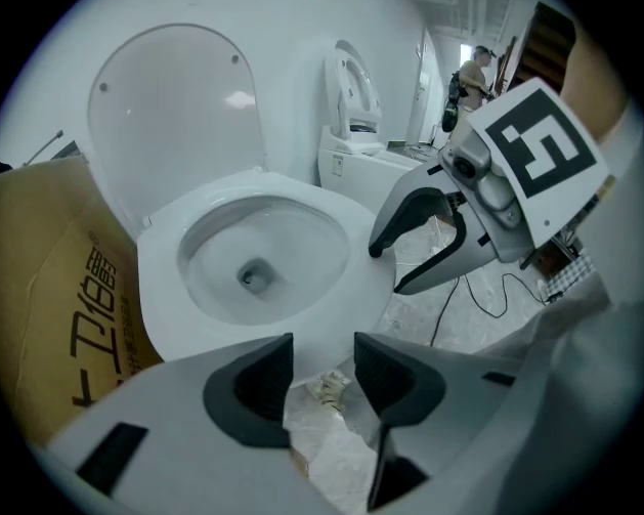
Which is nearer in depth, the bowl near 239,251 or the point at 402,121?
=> The bowl near 239,251.
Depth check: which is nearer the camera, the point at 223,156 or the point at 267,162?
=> The point at 223,156.
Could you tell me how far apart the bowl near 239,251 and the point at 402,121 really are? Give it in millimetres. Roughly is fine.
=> 2385 mm.
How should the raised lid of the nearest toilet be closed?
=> Hold it by its edge and lower it slowly so it doesn't slam.
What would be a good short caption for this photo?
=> Robot grippers beside an open white toilet
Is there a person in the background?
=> Yes, there is.
